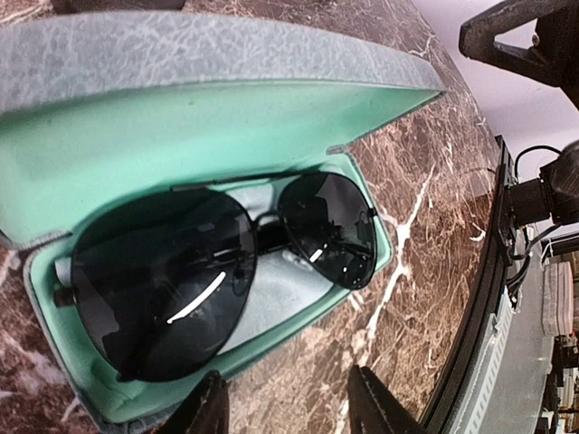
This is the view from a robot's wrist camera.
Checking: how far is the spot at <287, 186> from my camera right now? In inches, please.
4.7 in
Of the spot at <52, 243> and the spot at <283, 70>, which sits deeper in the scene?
the spot at <52, 243>
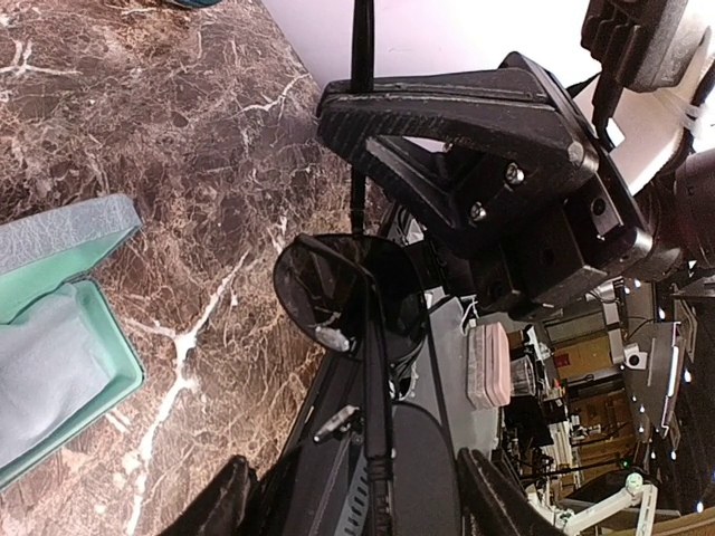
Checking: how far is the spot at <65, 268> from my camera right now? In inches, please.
5.3 in
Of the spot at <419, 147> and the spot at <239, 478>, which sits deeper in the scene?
the spot at <419, 147>
